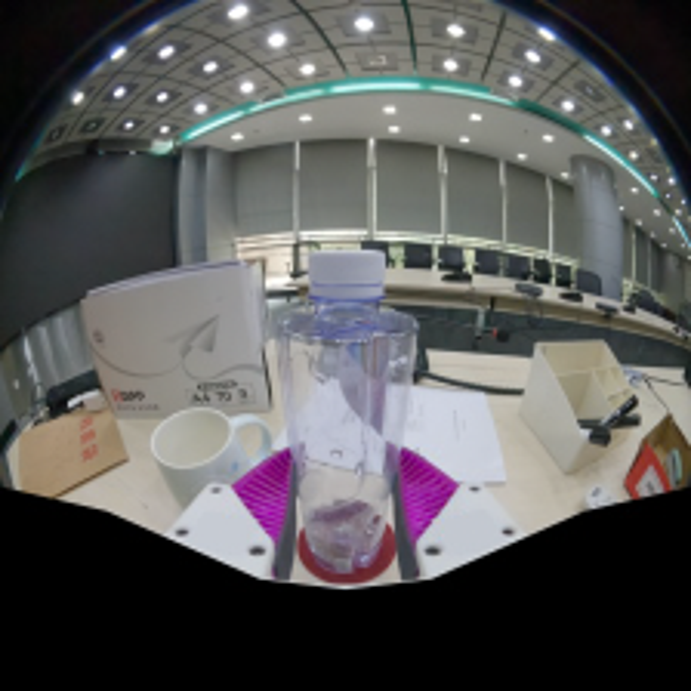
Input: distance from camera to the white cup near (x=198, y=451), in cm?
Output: 22.9 centimetres
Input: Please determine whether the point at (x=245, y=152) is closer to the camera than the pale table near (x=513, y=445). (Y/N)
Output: N
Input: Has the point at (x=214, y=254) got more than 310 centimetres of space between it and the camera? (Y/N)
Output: Y
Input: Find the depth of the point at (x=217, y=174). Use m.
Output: 3.651 metres
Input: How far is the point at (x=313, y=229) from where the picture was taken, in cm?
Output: 472.8 centimetres
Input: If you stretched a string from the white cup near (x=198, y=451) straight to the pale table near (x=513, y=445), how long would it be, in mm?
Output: 385 millimetres
